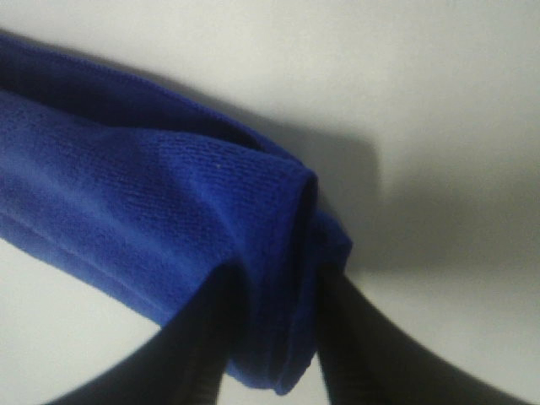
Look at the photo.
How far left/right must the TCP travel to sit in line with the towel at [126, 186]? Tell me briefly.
Maybe 3.9 cm left.
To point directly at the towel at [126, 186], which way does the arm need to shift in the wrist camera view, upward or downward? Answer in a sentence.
Nudge it up.
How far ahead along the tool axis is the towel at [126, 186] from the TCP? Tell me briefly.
About 0.7 cm.
